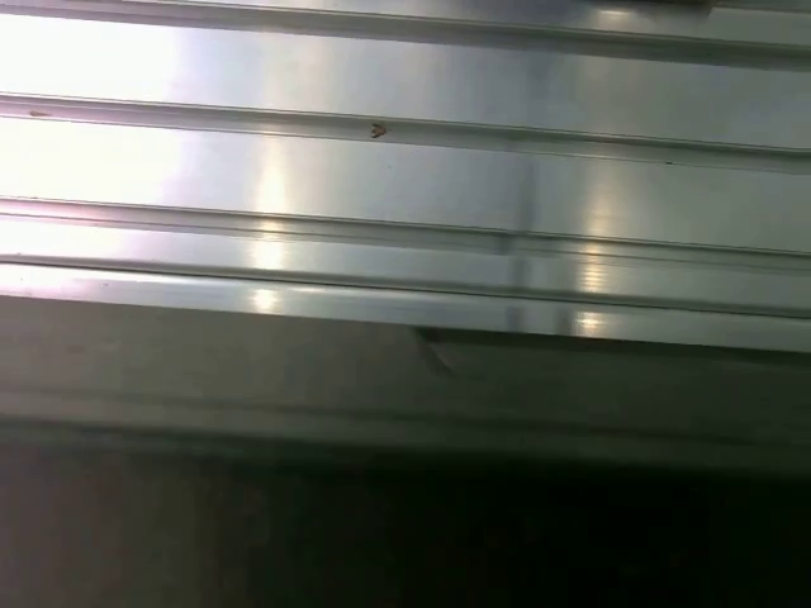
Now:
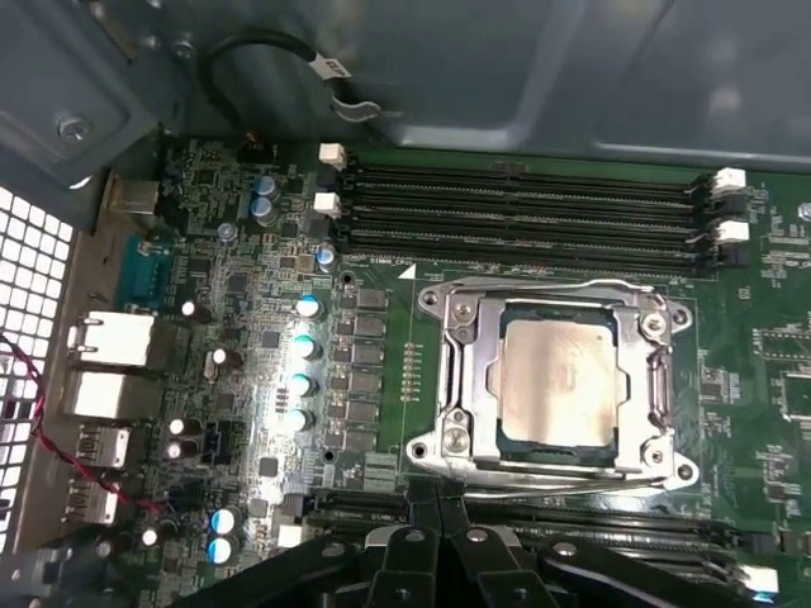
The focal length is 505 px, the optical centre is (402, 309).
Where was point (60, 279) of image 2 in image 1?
out of view
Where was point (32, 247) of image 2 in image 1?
out of view
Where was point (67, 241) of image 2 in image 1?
out of view
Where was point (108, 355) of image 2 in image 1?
out of view
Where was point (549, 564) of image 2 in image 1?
on the gripper
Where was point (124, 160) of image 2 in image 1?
out of view
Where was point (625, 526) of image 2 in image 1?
out of view
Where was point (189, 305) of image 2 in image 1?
out of view
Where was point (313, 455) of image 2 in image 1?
out of view
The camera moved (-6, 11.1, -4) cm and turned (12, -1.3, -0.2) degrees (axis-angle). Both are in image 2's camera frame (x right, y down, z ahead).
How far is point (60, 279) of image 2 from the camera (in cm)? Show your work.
Match in image 1: out of view, so can't triangulate
Depth ~ 15.7 cm
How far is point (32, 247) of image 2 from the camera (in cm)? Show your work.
Match in image 1: out of view, so can't triangulate
Depth ~ 14.5 cm
